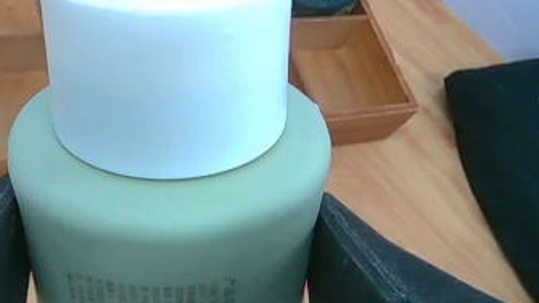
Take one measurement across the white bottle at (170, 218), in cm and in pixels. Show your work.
Real size ≈ 5.3 cm
Edges: (23, 218), (314, 218)
Size in pixels = 314 − 23 = 291 px
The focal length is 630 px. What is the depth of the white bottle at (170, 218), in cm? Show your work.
Depth = focal length × real size / size in pixels = 630 × 5.3 / 291 = 11.5 cm
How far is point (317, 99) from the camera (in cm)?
50.7
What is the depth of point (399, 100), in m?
0.48
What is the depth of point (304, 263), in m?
0.12
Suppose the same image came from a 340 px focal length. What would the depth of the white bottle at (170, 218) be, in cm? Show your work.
Depth = focal length × real size / size in pixels = 340 × 5.3 / 291 = 6.2 cm
